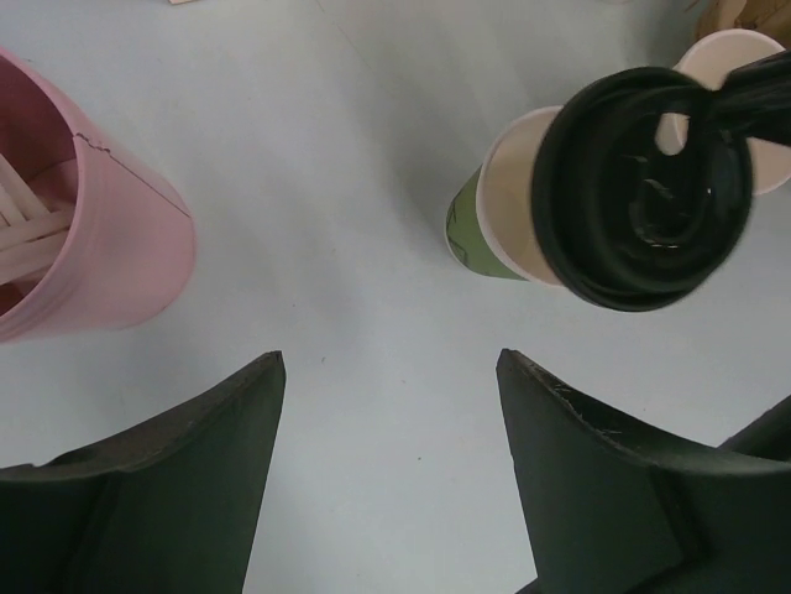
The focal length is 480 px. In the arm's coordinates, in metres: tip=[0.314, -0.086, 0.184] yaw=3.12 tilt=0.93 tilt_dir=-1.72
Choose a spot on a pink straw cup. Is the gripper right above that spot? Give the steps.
Pink straw cup: pixel (125, 262)
Spot straight below the gripper: (354, 337)
Error right in the image ≈ -0.103 m
Error up in the image ≈ 0.037 m
Image right, in the arm's axes = (cos(yaw), sin(yaw)) = (cos(3.12), sin(3.12)) = (-1.000, 0.022)
Image up, in the arm's axes = (-sin(yaw), cos(yaw)) = (-0.022, -1.000)
Move = error right × image right + error up × image up = -0.103 × (-1.000, 0.022) + 0.037 × (-0.022, -1.000) = (0.102, -0.039) m
Target = tip + move = (0.314, -0.086) + (0.102, -0.039) = (0.416, -0.125) m
Length of the move = √(0.102² + (-0.039)²) = 0.109 m
Lined up (within 0.02 m)? 0.109 ≥ 0.02, so no
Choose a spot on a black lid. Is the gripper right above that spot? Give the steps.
Black lid: pixel (635, 222)
Spot straight below the gripper: (354, 337)
Error right in the image ≈ 0.088 m
Error up in the image ≈ 0.046 m
Image right, in the arm's axes = (cos(yaw), sin(yaw)) = (cos(3.12), sin(3.12)) = (-1.000, 0.022)
Image up, in the arm's axes = (-sin(yaw), cos(yaw)) = (-0.022, -1.000)
Move = error right × image right + error up × image up = 0.088 × (-1.000, 0.022) + 0.046 × (-0.022, -1.000) = (-0.089, -0.044) m
Target = tip + move = (0.314, -0.086) + (-0.089, -0.044) = (0.225, -0.130) m
Length of the move = √((-0.089)² + (-0.044)²) = 0.099 m
Lined up (within 0.02 m)? 0.099 ≥ 0.02, so no
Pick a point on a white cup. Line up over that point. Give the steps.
White cup: pixel (721, 52)
Spot straight below the gripper: (354, 337)
Error right in the image ≈ 0.194 m
Error up in the image ≈ 0.156 m
Image right, in the arm's axes = (cos(yaw), sin(yaw)) = (cos(3.12), sin(3.12)) = (-1.000, 0.022)
Image up, in the arm's axes = (-sin(yaw), cos(yaw)) = (-0.022, -1.000)
Move = error right × image right + error up × image up = 0.194 × (-1.000, 0.022) + 0.156 × (-0.022, -1.000) = (-0.197, -0.152) m
Target = tip + move = (0.314, -0.086) + (-0.197, -0.152) = (0.117, -0.238) m
Length of the move = √((-0.197)² + (-0.152)²) = 0.249 m
Lined up before moving (within 0.02 m)? 0.249 ≥ 0.02, so no
